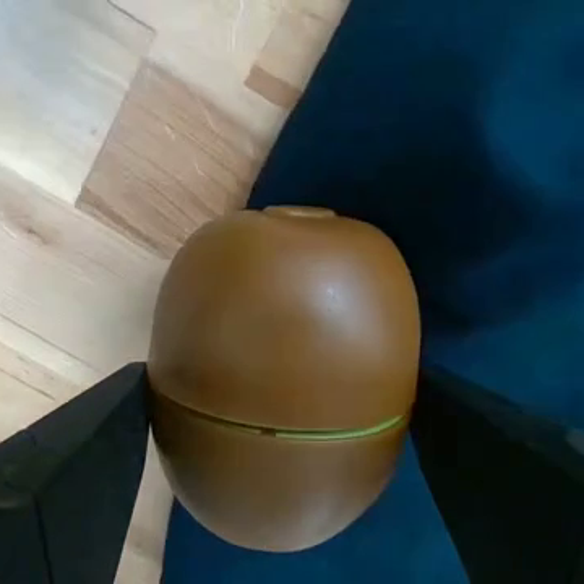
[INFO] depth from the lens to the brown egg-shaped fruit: 8 cm
